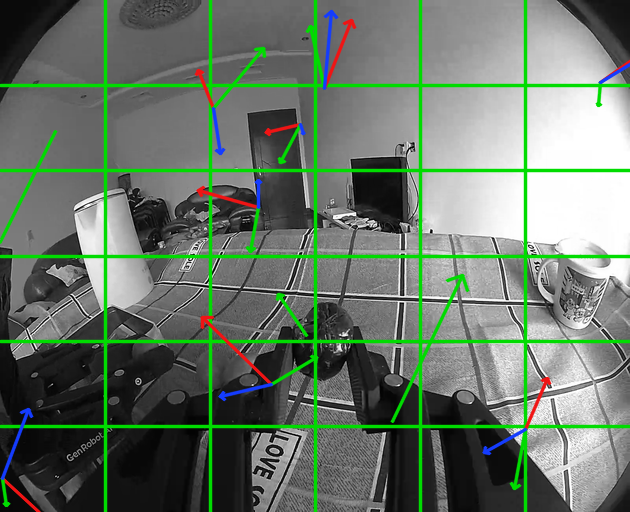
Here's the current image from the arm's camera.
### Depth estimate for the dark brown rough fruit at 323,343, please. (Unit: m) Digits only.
0.10

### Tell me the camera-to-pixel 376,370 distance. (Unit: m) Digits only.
0.08

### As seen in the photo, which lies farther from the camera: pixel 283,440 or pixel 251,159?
pixel 251,159

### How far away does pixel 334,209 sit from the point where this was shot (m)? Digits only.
2.35

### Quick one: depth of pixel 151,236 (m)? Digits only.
2.87

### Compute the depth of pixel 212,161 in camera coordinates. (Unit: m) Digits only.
3.63

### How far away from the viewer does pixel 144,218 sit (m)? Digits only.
3.11

